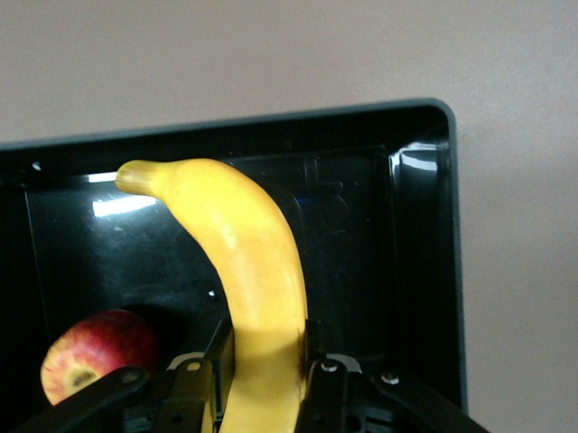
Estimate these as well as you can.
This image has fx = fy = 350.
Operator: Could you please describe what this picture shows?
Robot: A robot gripper is holding a yellow banana over a black tray, with a red and yellow apple lying nearby in the tray.
Operator: Check which of point (140, 204) and the box wall at (271, 134) is farther from the camera.
Robot: Point (140, 204)
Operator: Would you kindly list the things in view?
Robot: A banana, an apple, a black tray and gripper fingers
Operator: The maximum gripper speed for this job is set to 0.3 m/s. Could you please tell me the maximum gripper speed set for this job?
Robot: 0.3 m/s
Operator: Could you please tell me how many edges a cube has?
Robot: 12 edges
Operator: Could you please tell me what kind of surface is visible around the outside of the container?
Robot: A plain, light beige-grey surface
Operator: Please compute the straight-line distance between point (254, 343) and the box wall at (271, 134). Roughly is fine. Spell it out.
Robot: Five inches
